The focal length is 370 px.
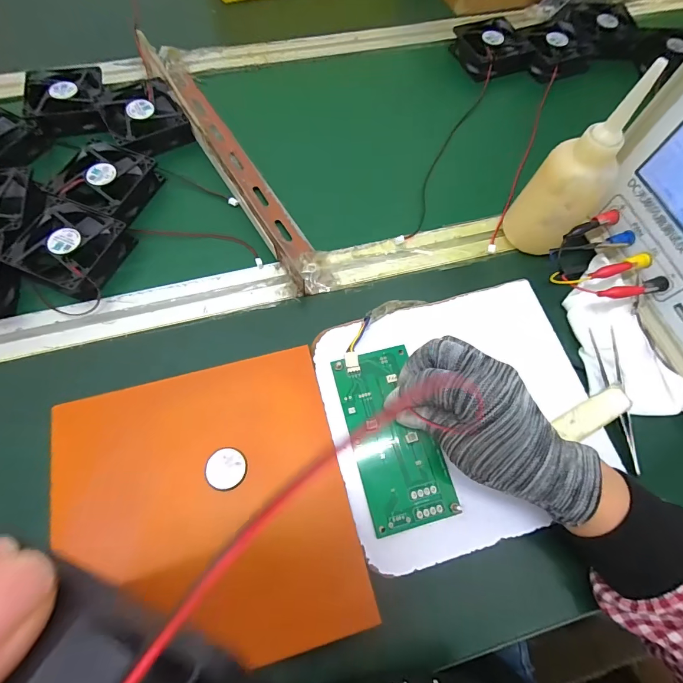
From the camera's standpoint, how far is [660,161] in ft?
0.98

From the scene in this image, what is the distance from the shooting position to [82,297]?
35.1 cm

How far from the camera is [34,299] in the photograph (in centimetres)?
35.7

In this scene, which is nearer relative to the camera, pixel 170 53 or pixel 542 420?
pixel 542 420

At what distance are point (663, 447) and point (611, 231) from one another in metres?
0.20

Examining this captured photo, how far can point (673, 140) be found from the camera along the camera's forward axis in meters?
0.29

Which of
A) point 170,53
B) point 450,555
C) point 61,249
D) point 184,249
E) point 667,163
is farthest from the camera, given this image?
point 170,53

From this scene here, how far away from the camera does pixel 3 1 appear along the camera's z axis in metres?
0.55

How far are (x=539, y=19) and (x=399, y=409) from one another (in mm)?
632

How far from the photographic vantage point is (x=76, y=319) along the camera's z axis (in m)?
0.34

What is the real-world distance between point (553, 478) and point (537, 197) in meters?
0.25

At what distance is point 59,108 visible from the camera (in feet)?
1.38

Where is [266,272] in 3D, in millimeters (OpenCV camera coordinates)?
(-73, -68, 365)

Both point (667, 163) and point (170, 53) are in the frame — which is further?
point (170, 53)

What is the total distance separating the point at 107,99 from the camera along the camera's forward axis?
0.41 metres

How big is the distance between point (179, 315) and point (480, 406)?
270mm

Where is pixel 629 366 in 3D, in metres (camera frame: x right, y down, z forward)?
(0.249, 0.022, 0.323)

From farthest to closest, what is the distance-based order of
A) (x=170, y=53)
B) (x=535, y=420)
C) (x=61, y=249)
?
(x=170, y=53) > (x=61, y=249) > (x=535, y=420)

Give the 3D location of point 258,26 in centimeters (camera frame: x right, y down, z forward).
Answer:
(-12.9, -48.8, 57.9)

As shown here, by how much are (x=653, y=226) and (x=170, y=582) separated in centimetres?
45.6

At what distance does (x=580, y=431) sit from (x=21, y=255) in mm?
500

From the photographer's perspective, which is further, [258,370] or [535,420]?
[258,370]

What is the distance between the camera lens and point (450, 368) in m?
0.26
